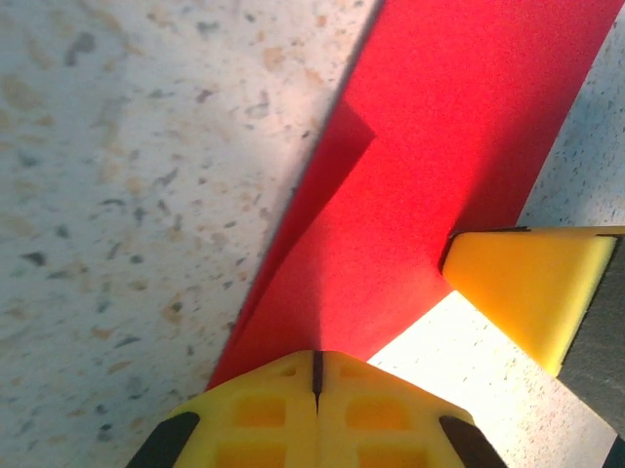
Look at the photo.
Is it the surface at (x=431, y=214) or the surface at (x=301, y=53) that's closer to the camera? The surface at (x=301, y=53) is in front.
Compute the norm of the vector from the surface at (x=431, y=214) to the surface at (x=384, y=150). My estimate is 0.03 m.
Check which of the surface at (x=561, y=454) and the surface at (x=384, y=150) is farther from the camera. The surface at (x=561, y=454) is the more distant one.
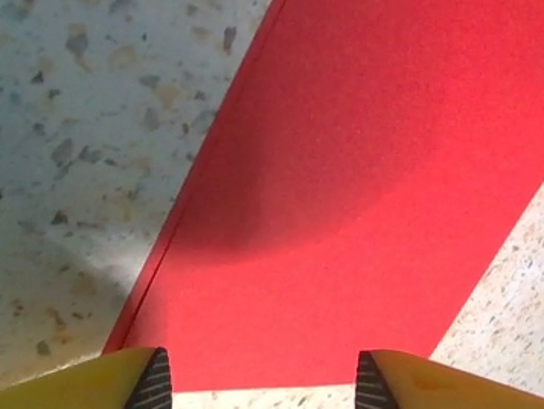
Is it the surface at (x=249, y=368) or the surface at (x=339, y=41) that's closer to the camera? The surface at (x=339, y=41) is in front.
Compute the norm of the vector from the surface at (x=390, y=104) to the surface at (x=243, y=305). My estimate is 0.04 m.
